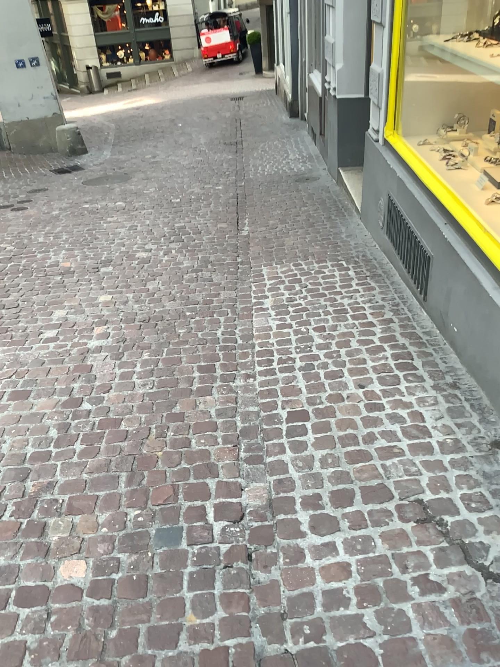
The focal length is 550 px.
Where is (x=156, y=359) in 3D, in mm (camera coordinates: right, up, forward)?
(-520, -187, 3111)

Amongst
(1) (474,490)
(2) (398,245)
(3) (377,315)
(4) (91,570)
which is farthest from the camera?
(2) (398,245)

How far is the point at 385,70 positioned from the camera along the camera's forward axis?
3980 mm

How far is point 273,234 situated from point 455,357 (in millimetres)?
2485

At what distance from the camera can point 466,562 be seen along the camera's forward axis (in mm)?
1715

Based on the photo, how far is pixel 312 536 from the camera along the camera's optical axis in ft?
6.21

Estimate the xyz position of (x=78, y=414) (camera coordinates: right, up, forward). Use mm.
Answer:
(-821, -423, 2662)

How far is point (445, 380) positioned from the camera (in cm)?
262

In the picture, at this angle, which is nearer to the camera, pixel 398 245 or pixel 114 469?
pixel 114 469

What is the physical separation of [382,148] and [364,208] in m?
0.68

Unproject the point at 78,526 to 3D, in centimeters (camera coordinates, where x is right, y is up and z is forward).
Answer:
(-62, -72, 200)

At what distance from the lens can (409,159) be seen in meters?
3.63

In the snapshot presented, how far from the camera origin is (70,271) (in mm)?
4527

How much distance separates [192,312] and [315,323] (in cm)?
83

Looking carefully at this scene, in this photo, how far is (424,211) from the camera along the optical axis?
10.3 feet

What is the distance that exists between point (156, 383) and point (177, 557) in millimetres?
1164

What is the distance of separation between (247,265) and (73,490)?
2.54m

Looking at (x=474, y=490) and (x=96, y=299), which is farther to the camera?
(x=96, y=299)

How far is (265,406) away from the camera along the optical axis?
2625 mm

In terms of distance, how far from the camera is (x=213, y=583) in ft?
5.75

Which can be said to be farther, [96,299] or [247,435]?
[96,299]

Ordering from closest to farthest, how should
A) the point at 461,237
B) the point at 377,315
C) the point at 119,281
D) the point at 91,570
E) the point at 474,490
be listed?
the point at 91,570 < the point at 474,490 < the point at 461,237 < the point at 377,315 < the point at 119,281

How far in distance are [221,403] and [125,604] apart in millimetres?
1116
